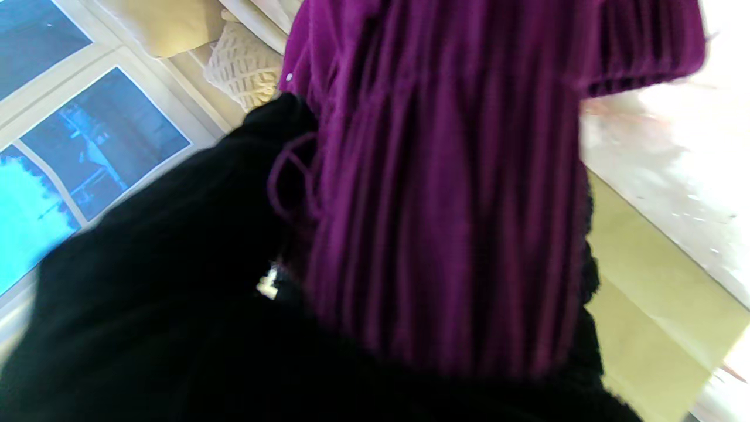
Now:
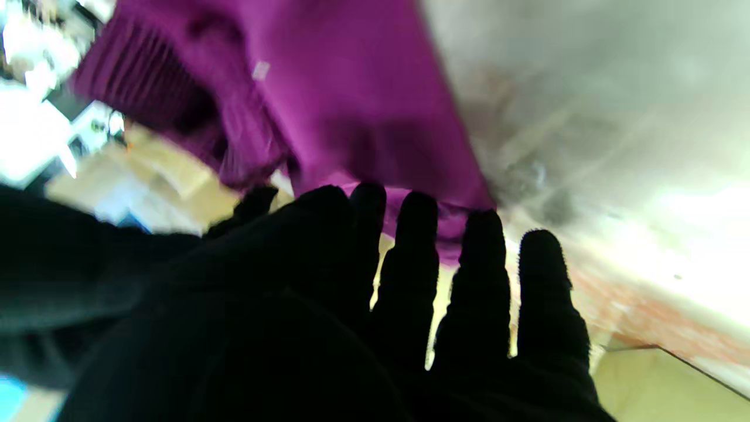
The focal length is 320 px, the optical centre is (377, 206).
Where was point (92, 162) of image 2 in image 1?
out of view
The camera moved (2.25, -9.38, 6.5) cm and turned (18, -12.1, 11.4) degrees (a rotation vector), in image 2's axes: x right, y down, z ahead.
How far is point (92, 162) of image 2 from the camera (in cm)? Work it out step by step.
In image 1: out of view, so can't triangulate
Depth ~ 81.8 cm
